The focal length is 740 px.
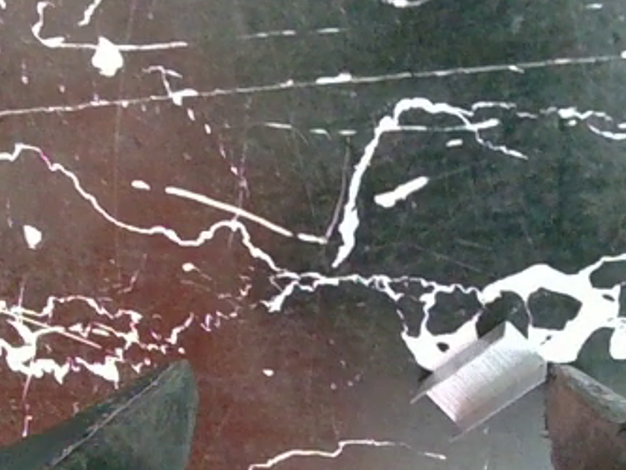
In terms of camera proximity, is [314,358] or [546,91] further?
[314,358]

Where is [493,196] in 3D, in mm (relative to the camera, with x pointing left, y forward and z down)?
(-34, 138, -7)

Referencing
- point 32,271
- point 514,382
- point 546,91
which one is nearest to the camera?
point 546,91

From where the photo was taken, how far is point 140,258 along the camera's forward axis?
0.17 meters

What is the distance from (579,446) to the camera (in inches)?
4.76

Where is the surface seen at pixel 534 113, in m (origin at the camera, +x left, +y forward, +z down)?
(-0.040, 0.130, -0.022)

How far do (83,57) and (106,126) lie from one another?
0.047 ft

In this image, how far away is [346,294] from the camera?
0.15m

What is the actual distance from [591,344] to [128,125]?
0.10 meters

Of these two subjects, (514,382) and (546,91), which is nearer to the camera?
(546,91)

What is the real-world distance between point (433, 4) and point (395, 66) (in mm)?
13

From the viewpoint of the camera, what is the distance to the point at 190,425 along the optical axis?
6.03 inches

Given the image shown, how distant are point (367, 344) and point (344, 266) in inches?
0.74

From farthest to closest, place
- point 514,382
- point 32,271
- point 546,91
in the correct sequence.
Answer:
point 32,271 → point 514,382 → point 546,91

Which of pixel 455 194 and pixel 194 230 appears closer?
pixel 455 194

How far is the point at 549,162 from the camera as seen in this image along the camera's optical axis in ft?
0.43

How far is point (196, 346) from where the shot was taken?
0.568ft

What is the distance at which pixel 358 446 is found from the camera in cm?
16.9

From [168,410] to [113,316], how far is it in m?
0.05

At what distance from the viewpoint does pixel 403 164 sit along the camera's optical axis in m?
0.14

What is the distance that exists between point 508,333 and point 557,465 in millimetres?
28

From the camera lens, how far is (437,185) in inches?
5.53

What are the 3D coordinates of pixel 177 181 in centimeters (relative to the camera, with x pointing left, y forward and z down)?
(2.8, 15.9, -1.1)
